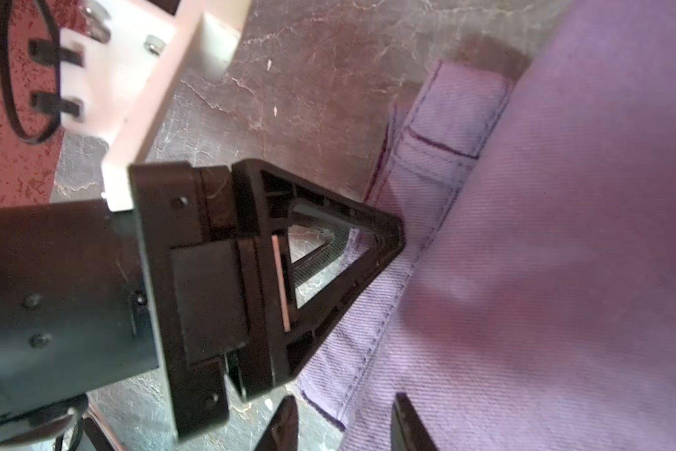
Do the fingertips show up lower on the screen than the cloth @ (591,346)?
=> Yes.
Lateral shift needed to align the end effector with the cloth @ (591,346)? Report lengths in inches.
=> Estimate: 3.2 inches right.
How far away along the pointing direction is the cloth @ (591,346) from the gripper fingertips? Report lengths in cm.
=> 1.7 centimeters more.
